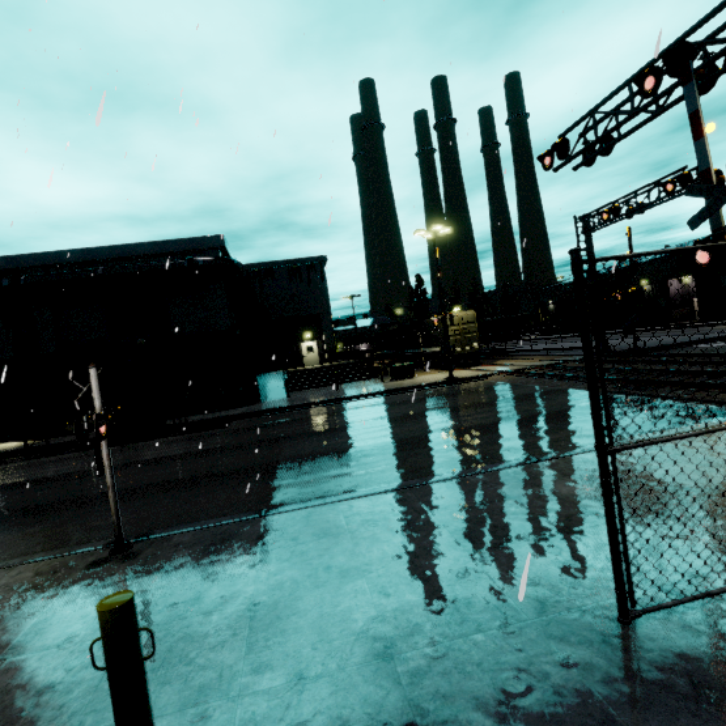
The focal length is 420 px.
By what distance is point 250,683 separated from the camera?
3411mm

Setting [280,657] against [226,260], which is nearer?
[280,657]

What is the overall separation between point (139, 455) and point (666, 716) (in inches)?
648

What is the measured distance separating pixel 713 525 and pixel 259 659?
5.09m

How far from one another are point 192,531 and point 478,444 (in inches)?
273

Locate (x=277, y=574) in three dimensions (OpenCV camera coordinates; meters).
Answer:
(-1.04, 2.55, 5.06)

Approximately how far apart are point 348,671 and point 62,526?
324 inches

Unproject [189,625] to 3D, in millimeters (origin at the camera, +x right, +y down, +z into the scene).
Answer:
(-1788, 2691, 4272)

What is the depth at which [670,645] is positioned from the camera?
10.8ft

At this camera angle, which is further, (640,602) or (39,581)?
(39,581)

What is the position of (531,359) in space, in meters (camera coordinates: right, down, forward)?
(11.48, -0.26, 29.02)

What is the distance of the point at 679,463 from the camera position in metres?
6.89

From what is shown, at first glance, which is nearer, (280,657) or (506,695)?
(506,695)

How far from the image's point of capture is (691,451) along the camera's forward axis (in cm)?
735

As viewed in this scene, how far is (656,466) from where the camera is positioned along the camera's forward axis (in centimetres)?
691

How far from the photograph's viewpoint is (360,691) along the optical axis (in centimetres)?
320

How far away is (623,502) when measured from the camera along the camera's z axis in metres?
5.77

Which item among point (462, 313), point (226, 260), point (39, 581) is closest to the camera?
point (39, 581)

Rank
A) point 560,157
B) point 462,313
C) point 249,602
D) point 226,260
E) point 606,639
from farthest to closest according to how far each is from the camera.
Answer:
point 462,313, point 226,260, point 560,157, point 249,602, point 606,639

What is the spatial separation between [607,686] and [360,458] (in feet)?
26.5

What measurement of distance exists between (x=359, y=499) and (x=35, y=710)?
4.66 m

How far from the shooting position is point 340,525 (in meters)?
6.25

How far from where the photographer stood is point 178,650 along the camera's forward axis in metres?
3.91
